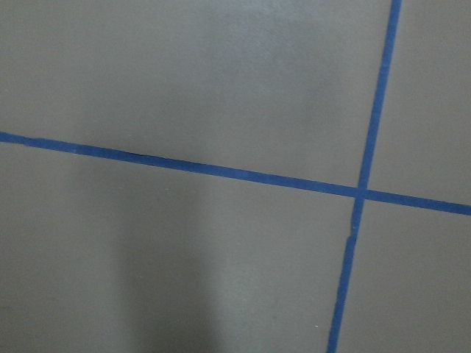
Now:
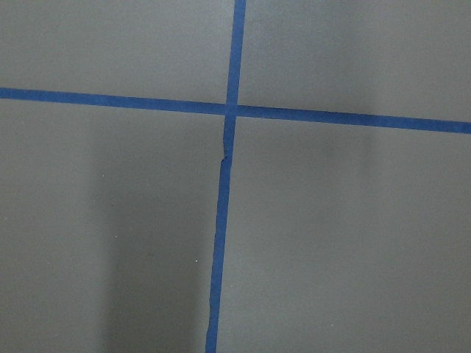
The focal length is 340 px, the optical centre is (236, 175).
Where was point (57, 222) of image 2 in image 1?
[166, 279]
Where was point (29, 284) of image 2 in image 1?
[134, 335]
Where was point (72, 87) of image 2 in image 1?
[192, 155]
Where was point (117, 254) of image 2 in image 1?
[220, 313]
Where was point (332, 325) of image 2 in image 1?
out of view
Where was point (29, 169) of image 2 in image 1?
[143, 228]
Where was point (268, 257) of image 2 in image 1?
[359, 324]
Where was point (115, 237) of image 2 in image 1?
[220, 296]
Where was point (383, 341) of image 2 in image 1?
out of view
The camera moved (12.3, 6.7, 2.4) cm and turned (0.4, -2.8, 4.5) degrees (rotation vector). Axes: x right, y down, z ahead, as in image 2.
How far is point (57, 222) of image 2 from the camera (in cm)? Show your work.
In image 1: (166, 279)
Lens distortion: small
Without the rotation = (166, 279) rotated by (-0.4, 2.8, -4.5) degrees = (191, 285)
Shift in x = 191 - 57 = 134 px
Pixels from centre = 191 - 236 = -45 px
Depth = (focal length × move right - pixels from centre × move ahead) / shift = (340 × 12.3 - (-45) × 2.4) / 134 = (4182 - (-108)) / 134 = 4290 / 134 = 32.0 cm
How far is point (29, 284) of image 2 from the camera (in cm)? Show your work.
In image 1: (134, 335)
Lens distortion: small
Without the rotation = (134, 335) rotated by (-0.4, 2.8, -4.5) degrees = (164, 343)
Shift in x = 164 - 29 = 135 px
Pixels from centre = 164 - 236 = -72 px
Depth = (focal length × move right - pixels from centre × move ahead) / shift = (340 × 12.3 - (-72) × 2.4) / 135 = (4182 - (-172.8)) / 135 = 4354.8 / 135 = 32.3 cm
